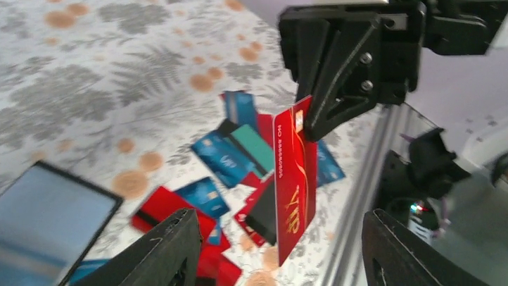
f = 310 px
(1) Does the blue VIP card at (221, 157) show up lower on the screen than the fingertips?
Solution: No
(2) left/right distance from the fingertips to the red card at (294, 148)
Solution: Right 0.006 m
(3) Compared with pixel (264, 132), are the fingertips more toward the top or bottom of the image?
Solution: Bottom
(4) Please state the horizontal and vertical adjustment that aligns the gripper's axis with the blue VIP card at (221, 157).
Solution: Left 0.086 m, down 0.174 m
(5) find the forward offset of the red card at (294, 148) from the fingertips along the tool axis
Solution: Around 0.062 m
